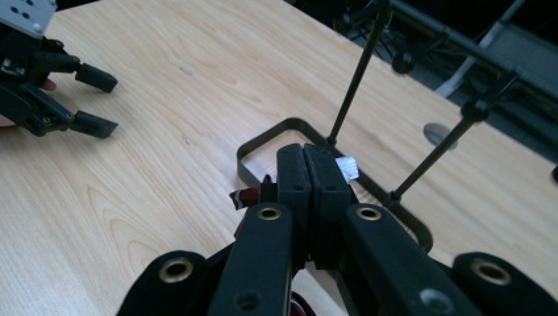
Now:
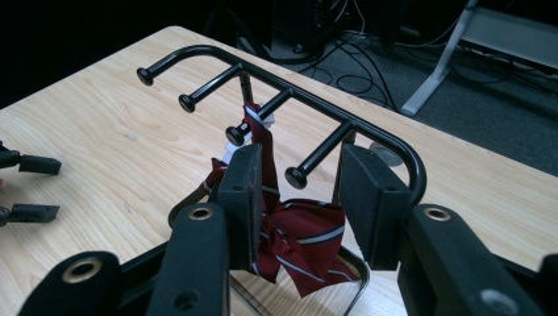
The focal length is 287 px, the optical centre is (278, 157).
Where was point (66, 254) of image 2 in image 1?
[122, 172]
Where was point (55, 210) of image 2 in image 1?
[113, 127]
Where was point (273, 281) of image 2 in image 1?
hidden
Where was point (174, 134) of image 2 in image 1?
[231, 77]
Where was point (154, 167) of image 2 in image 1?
[212, 105]
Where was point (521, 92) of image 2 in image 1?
[526, 116]
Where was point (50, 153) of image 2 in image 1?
[100, 70]
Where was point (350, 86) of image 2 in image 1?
hidden
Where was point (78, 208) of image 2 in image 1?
[133, 130]
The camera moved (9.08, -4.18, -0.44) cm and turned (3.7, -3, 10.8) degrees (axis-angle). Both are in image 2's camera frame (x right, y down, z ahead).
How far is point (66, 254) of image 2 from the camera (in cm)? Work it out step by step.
Match in image 1: (122, 172)
Lens distortion: small
Without the rotation = (122, 172) rotated by (-3.7, 3, -10.8) degrees = (147, 217)
Shift in x = 147 − 66 = 81 px
Pixels from centre = 147 − 278 = -131 px
Depth = (focal length × move right − pixels from centre × move ahead) ÷ shift = (287 × 9.08 − (-131) × (-0.44)) ÷ 81 = (2605.96 − 57.64) ÷ 81 = 2548.32 ÷ 81 = 31.5 cm
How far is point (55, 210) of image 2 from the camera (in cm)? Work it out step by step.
Match in image 1: (113, 127)
Lens distortion: small
Without the rotation = (113, 127) rotated by (-3.7, 3, -10.8) degrees = (132, 175)
Shift in x = 132 − 55 = 77 px
Pixels from centre = 132 − 278 = -146 px
Depth = (focal length × move right − pixels from centre × move ahead) ÷ shift = (287 × 9.08 − (-146) × (-0.44)) ÷ 77 = (2605.96 − 64.24) ÷ 77 = 2541.72 ÷ 77 = 33.0 cm
